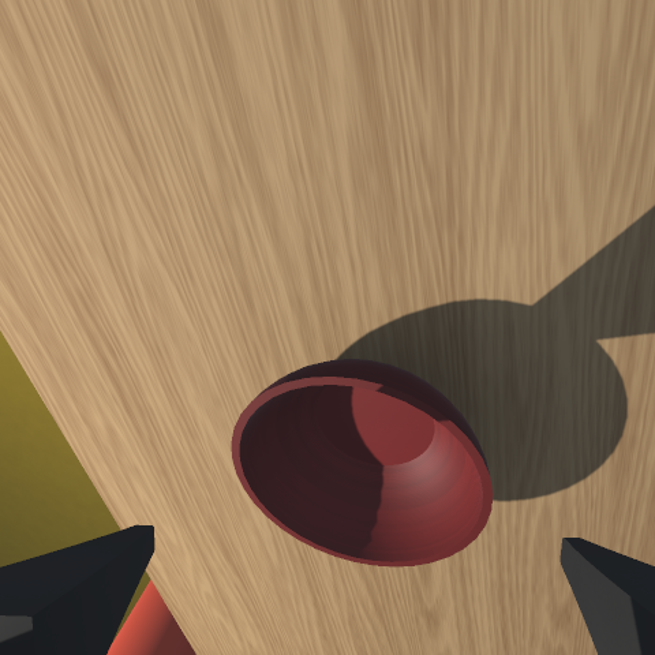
how much further does the gripper need to advance to be level with the bowl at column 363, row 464
Report lengths in m. A rough figure will do. Number only.
Answer: 0.07
how much further does the gripper need to advance to be level with the surface at column 71, row 120
Report lengths in m. A rough figure will do. Number only.
Answer: 0.05
how much further does the gripper need to advance to be level with the surface at column 23, row 154
Report lengths in m. A rough figure will do. Number only.
Answer: 0.06
how far left right up down to get on the surface at column 598, row 152
Report lengths in m. A rough figure will do. Number only. Count right and up as positive.
Answer: [0.06, 0.10]
Relative to the gripper, is the surface at column 71, row 120 on the left? (yes/no)
Answer: Yes
